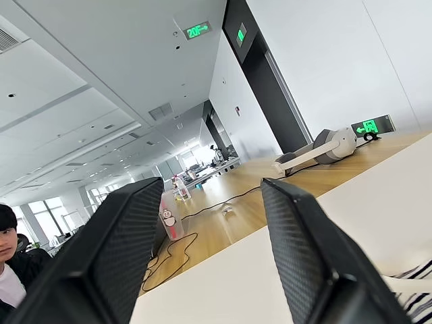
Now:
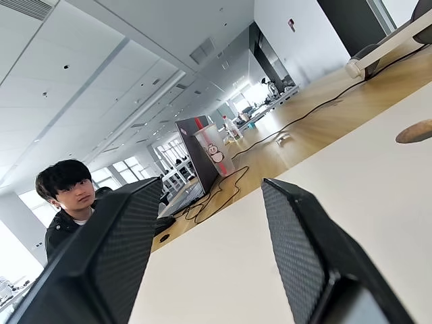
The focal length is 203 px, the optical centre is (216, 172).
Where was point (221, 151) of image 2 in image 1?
[174, 216]
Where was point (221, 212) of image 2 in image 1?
[171, 280]
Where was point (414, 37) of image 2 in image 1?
[313, 158]
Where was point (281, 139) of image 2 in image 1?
[226, 211]
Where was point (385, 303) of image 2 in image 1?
on the gripper
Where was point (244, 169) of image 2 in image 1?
[193, 235]
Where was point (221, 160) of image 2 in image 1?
[173, 224]
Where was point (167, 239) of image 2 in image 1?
hidden
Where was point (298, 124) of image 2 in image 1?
[239, 200]
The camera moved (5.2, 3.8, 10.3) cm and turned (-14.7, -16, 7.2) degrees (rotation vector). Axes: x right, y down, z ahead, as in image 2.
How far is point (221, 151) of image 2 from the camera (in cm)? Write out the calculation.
Match in image 1: (174, 216)
Lens distortion: small
With the camera's turn undone = (174, 216) rotated by (14.7, 16, -7.2) degrees = (234, 164)
Disparity in x = 234 - 221 = 13 px
Pixels from centre = 234 - 216 = 18 px
Depth = (focal length × move right - pixels from centre × move ahead) / disparity = (203 × 5.2 - 18 × 10.3) / 13 = (1055.6 - 185.4) / 13 = 870.2 / 13 = 66.9 cm
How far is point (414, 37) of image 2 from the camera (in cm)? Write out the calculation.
Match in image 1: (313, 158)
Lens distortion: too large to triangulate
Estimated depth ≈ 44.5 cm
